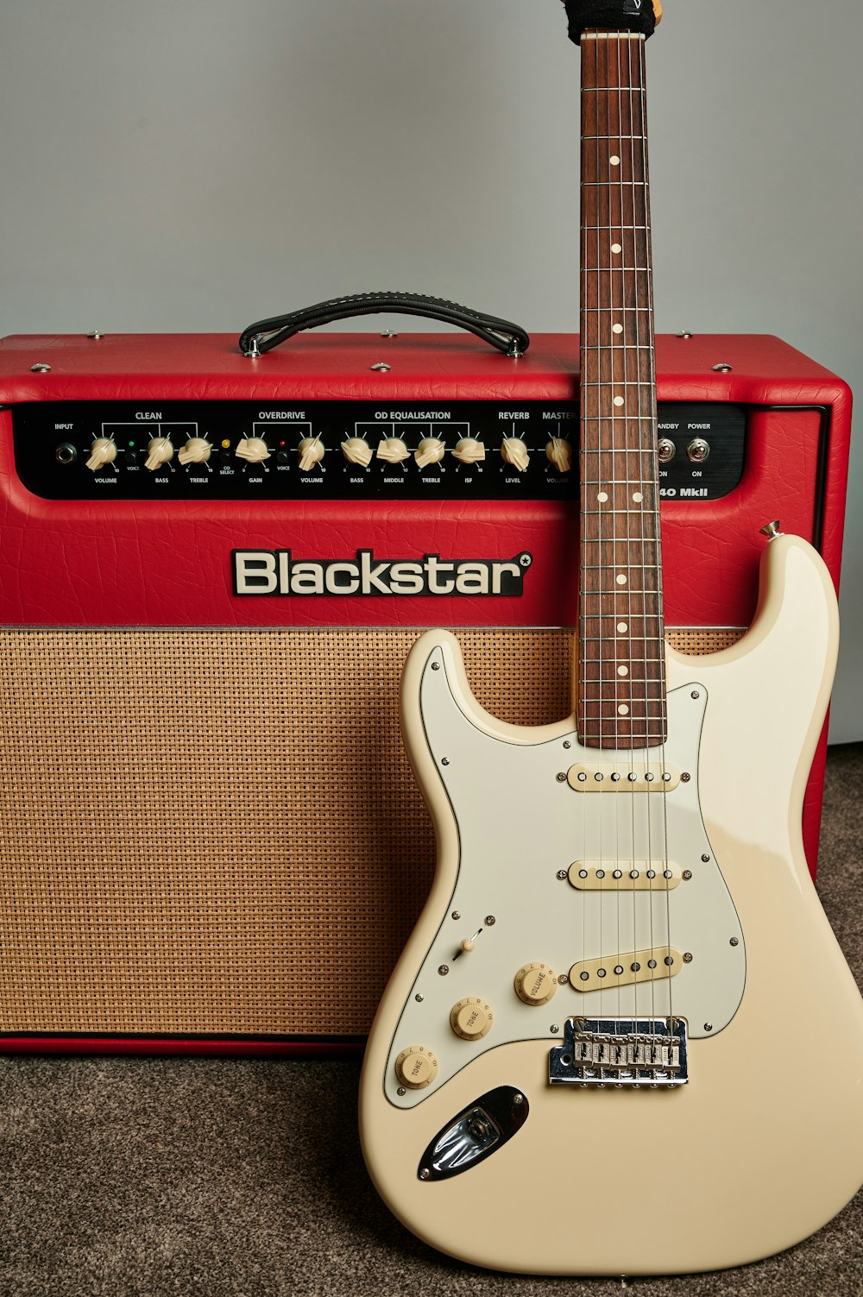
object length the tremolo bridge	8 cm
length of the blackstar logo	19 cm
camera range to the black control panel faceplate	126 cm
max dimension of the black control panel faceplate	49 cm
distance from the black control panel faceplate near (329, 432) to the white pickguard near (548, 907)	35 cm
